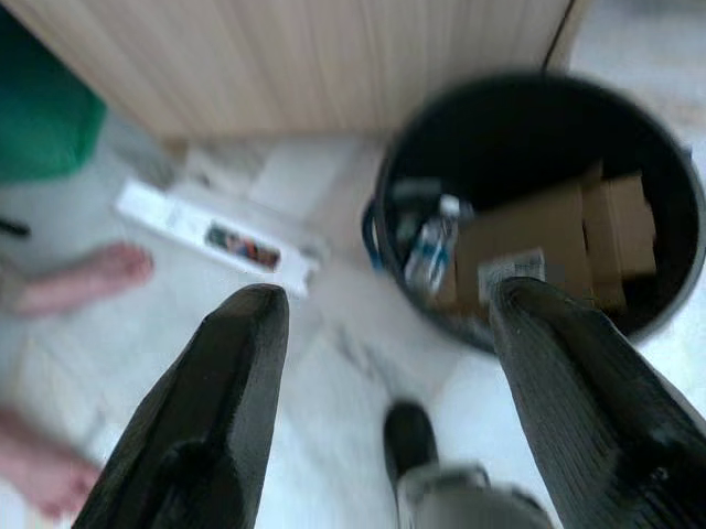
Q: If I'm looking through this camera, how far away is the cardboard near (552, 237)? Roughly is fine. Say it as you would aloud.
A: fifty-two centimetres
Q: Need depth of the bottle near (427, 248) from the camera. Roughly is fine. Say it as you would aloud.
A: sixty-five centimetres
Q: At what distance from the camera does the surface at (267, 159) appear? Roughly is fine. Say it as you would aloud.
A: seventy-eight centimetres
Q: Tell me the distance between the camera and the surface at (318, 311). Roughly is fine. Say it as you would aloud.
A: sixty-nine centimetres
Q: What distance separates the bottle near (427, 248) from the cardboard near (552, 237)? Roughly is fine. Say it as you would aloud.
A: eighteen centimetres
